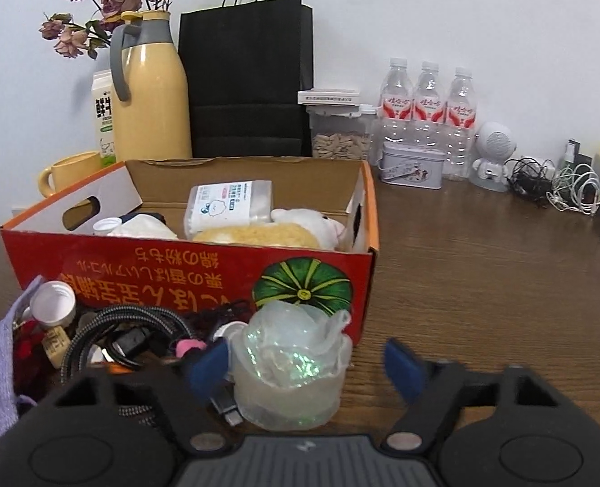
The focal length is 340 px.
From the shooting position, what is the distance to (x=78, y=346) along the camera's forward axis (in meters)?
0.167

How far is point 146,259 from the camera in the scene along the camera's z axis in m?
0.197

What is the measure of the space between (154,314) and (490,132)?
615mm

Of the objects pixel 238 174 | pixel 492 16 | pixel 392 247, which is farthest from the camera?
pixel 492 16

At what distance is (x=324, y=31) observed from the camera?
1.866 ft

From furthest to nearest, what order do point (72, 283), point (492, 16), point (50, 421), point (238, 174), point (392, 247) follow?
1. point (492, 16)
2. point (238, 174)
3. point (392, 247)
4. point (72, 283)
5. point (50, 421)

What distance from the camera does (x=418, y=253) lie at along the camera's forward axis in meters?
0.326

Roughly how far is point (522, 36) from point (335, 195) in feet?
1.817

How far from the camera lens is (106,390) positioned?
0.069 m

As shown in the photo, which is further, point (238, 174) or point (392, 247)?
point (238, 174)

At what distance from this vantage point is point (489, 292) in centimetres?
26.2

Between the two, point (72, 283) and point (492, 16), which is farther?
point (492, 16)

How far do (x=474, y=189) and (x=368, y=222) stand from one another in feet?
1.477

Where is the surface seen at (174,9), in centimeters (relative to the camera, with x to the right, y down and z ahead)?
(-28.6, -54.0, 58.8)

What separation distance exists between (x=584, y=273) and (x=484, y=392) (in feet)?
1.184

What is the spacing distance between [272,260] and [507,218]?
16.29 inches

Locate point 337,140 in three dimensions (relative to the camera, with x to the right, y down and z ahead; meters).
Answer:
(0.062, -0.173, 0.538)

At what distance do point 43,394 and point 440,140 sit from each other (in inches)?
26.18

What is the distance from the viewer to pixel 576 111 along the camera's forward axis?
0.495m

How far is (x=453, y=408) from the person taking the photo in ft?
0.215

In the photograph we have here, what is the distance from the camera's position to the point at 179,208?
0.427 m

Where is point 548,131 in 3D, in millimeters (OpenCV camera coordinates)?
(525, -251, 538)

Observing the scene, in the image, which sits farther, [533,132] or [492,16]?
[533,132]
